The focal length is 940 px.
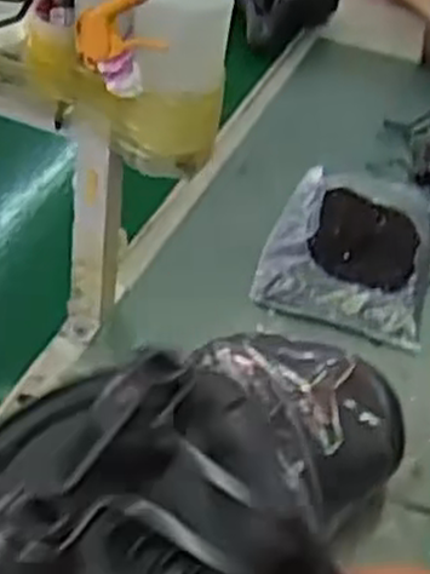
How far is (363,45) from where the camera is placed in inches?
66.15

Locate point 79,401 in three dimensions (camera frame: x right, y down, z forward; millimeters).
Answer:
(-79, 65, 552)

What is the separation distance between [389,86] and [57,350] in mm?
767

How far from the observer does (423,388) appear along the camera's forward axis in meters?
1.101

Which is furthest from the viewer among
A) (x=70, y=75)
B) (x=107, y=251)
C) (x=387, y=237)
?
(x=387, y=237)

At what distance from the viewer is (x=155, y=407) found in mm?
500

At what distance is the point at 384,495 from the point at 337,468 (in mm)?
101

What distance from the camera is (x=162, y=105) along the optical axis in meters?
0.886

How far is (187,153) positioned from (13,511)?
0.568 m

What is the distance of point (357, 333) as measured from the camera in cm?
114.7

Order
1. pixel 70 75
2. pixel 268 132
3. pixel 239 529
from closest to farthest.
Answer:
pixel 239 529 → pixel 70 75 → pixel 268 132

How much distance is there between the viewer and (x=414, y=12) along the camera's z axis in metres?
1.737

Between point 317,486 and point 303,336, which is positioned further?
point 303,336

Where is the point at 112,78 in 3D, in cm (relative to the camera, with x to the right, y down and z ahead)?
(-9.5, -19.2, 84.7)

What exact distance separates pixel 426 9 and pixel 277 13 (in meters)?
0.342

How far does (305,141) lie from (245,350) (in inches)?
25.35

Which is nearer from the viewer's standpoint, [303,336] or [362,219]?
[303,336]

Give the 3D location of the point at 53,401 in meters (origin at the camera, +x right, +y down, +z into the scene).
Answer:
(-0.093, 0.065, 0.550)

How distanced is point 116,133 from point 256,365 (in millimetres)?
263

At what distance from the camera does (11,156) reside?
5.095ft

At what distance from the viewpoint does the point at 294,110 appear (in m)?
1.471

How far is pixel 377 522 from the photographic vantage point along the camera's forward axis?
3.160ft

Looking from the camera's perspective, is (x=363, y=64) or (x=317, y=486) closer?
(x=317, y=486)
